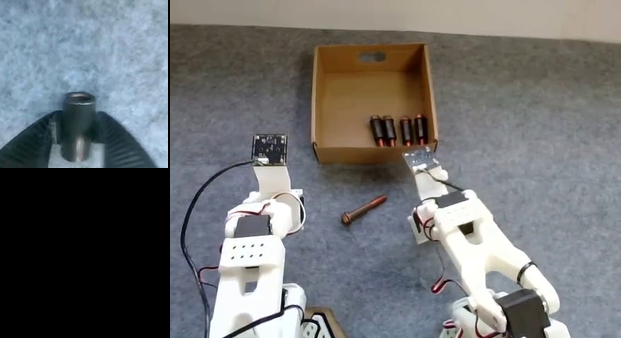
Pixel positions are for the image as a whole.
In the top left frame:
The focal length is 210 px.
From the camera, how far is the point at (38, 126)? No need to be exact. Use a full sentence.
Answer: The distance from the camera to the point at (38, 126) is 4 inches.
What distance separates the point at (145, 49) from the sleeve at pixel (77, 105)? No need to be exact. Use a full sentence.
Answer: The vector from the point at (145, 49) to the sleeve at pixel (77, 105) has a length of 2 inches.
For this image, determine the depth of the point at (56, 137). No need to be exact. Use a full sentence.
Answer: From the look of it, the point at (56, 137) is 4 inches from the camera.
